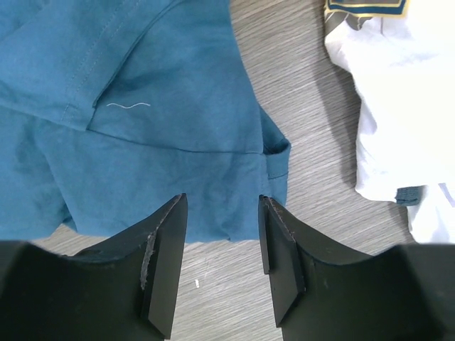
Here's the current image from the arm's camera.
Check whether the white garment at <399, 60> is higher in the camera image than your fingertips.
yes

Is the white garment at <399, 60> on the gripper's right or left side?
right

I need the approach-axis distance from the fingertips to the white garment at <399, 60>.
7.7 centimeters

